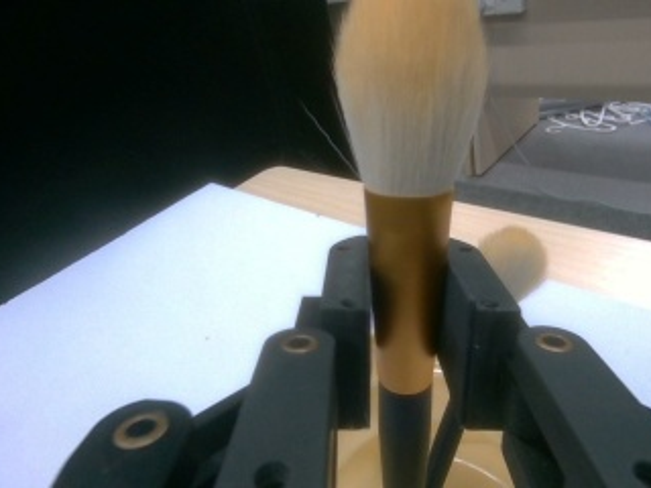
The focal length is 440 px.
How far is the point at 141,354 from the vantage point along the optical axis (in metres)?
0.34

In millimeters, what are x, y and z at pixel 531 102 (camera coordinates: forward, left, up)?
(1961, -952, 652)

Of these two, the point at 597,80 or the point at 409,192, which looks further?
the point at 597,80

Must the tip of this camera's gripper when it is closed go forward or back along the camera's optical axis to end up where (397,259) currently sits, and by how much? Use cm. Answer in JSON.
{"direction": "back", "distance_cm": 2.4}

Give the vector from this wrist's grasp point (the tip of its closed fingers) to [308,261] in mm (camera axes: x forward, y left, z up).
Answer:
(273, 32, -8)

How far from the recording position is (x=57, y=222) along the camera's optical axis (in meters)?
1.00

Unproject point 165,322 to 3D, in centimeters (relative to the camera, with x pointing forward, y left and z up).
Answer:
(36.5, 12.7, -6.3)

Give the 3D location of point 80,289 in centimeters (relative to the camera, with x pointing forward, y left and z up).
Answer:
(43.7, 23.1, -4.3)

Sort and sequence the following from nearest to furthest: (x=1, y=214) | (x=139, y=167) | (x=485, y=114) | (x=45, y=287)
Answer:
(x=45, y=287)
(x=1, y=214)
(x=139, y=167)
(x=485, y=114)

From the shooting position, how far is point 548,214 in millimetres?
1539

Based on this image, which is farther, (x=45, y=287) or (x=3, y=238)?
(x=3, y=238)

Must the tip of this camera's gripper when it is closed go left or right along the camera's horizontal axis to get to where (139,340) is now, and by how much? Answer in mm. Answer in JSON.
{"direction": "left", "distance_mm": 161}

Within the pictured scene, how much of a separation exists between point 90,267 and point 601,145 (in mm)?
2037

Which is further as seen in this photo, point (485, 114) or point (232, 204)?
point (485, 114)

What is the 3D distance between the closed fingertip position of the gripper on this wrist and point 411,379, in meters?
0.03

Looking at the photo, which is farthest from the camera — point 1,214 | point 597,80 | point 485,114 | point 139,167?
point 485,114

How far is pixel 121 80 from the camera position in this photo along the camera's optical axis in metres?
1.04

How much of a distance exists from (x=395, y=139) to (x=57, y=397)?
34.0 centimetres

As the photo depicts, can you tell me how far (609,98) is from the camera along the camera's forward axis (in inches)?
52.95

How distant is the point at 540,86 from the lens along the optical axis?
1444 mm

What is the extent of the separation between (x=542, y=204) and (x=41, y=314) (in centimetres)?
159.9

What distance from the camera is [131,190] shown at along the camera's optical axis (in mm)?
1103

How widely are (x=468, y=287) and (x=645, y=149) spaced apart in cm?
213.7

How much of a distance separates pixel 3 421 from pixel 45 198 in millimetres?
789

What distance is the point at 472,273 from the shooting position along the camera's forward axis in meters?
0.09

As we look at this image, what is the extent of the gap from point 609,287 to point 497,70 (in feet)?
4.64

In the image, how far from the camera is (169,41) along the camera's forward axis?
3.621 feet
